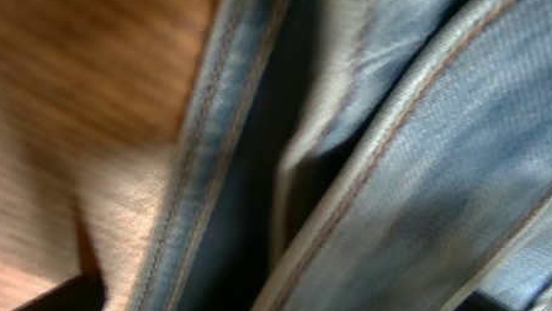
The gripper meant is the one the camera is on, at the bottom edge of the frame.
Prompt: You're trying to reach the jeans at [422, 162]. Move left or right?
Response: right

Prompt: Point the gripper at the jeans: going by the camera picture, up or down?
Response: up

